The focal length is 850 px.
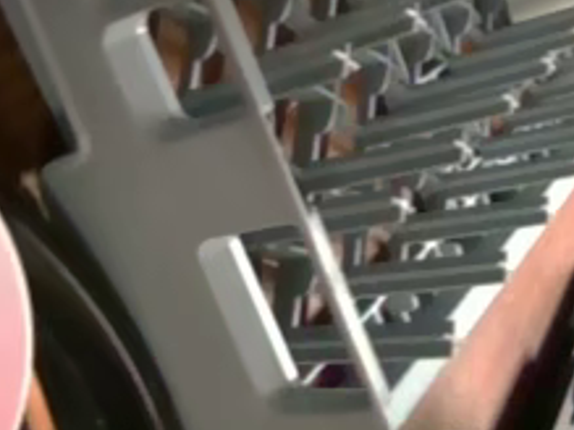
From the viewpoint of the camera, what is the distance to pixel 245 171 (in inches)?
9.57

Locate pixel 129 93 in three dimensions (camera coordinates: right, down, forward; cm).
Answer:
(-4.7, -3.7, 25.4)

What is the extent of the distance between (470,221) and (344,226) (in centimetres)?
12.1

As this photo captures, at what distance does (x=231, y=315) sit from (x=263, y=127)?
0.227ft

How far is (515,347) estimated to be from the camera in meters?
0.535

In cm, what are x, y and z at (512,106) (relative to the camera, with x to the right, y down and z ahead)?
(9.7, -4.7, 36.3)

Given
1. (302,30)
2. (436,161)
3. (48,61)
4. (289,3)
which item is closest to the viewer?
(48,61)

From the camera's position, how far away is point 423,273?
36.5 cm

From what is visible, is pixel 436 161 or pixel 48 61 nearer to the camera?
pixel 48 61

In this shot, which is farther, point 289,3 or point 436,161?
point 289,3

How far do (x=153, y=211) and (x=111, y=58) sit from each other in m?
0.049

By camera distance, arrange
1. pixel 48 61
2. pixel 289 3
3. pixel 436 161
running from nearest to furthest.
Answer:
pixel 48 61
pixel 436 161
pixel 289 3

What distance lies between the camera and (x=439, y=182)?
0.465 meters

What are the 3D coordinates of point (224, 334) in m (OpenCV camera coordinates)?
(-0.020, 0.038, 0.275)

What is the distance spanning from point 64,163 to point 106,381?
7.4cm

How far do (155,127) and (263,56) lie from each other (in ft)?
0.384

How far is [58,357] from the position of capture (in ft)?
0.928

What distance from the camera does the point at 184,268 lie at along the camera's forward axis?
0.271 meters

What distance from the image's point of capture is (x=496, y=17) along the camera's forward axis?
538 mm

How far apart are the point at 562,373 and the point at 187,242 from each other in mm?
362

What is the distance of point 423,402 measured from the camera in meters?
0.451

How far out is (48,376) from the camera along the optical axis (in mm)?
280
